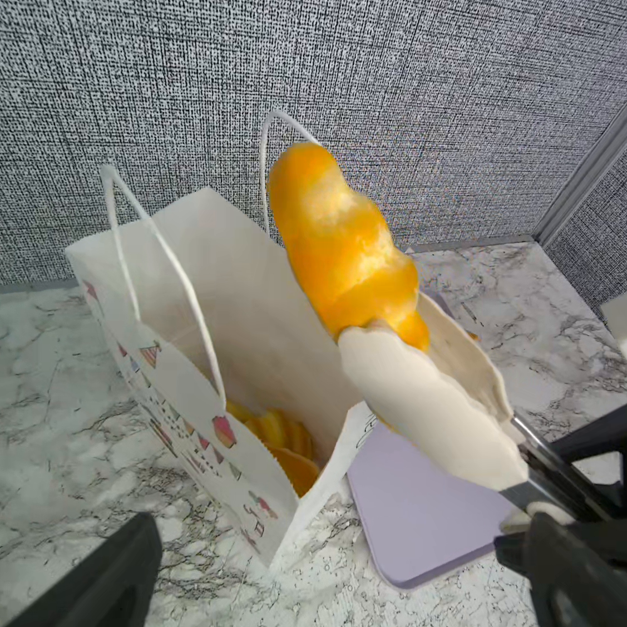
1. Sideways adjustment for the paper bag seen at (228, 279)? Roughly is fine.
About 0.10 metres left.
2. alignment move for the glossy orange twisted bread seen at (338, 244)? Roughly is fine.
Needs 0.00 metres right and 0.05 metres up to point at the glossy orange twisted bread seen at (338, 244).
3. How far forward until the jaws are level with the paper bag seen at (228, 279)? Roughly is fine.
I'd say 0.28 metres.
4. The glossy orange twisted bread seen at (338, 244) — how far ahead of the fingertips along the approach axis? Roughly is fine.
It's 0.08 metres.
